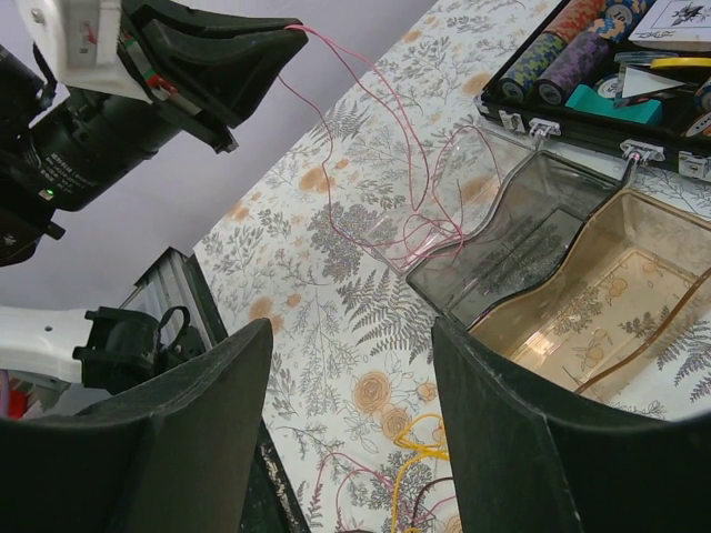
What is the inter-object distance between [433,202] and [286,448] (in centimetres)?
30.3

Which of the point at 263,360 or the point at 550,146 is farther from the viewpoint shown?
the point at 550,146

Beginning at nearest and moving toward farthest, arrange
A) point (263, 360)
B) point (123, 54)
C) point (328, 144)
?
point (263, 360), point (123, 54), point (328, 144)

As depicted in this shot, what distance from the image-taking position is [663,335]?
303 mm

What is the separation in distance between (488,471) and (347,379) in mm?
353

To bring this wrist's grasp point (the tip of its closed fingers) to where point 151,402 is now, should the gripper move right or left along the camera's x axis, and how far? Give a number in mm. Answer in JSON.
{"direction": "left", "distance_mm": 35}

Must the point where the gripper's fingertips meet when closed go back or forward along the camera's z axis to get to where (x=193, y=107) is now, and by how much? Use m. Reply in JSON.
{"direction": "forward", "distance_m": 0.129}

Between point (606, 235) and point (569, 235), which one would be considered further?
point (569, 235)

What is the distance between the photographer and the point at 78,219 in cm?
68.8

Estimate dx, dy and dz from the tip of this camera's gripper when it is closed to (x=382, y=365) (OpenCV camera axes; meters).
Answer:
(0.027, 0.071, 0.269)

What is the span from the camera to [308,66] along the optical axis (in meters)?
0.744

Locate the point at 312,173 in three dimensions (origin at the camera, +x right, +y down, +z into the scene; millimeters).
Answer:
(-66, -148, 663)

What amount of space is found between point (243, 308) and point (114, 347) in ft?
0.557

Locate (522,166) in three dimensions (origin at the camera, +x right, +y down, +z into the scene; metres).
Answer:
(0.140, -0.088, 0.364)

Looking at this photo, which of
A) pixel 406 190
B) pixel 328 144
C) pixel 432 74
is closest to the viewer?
pixel 406 190

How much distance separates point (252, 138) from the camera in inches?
29.96

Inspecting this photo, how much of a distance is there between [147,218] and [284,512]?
548 millimetres

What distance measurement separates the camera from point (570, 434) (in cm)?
5.4

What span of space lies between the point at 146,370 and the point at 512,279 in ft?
1.261

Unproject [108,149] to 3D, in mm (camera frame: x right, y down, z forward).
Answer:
(-160, -79, 279)

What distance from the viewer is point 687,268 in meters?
0.314

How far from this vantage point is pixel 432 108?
58.6 cm

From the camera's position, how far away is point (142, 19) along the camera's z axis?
9.52 inches

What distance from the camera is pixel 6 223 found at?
0.943 feet

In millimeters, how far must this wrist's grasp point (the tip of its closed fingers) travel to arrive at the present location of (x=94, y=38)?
184

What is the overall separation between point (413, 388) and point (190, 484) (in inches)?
12.91
